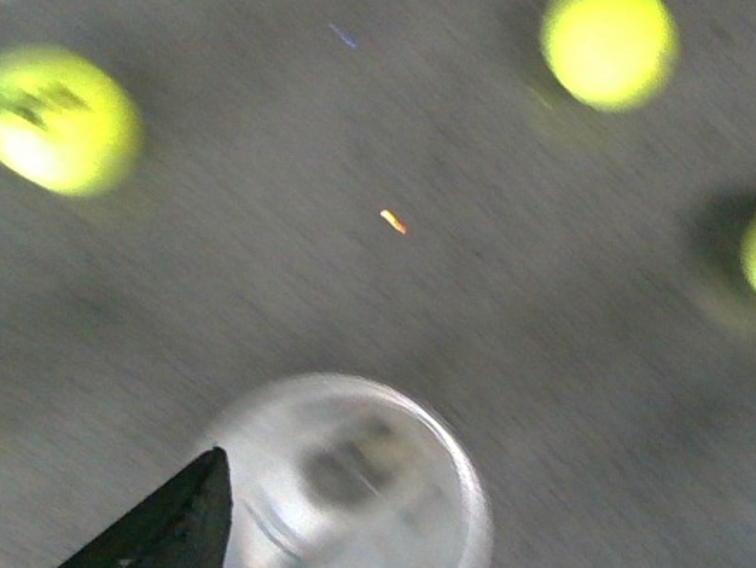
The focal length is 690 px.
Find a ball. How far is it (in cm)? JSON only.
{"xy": [56, 120], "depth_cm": 33.3}
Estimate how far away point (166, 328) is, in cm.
38.1
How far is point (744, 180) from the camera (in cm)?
41.9
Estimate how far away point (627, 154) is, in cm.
41.6
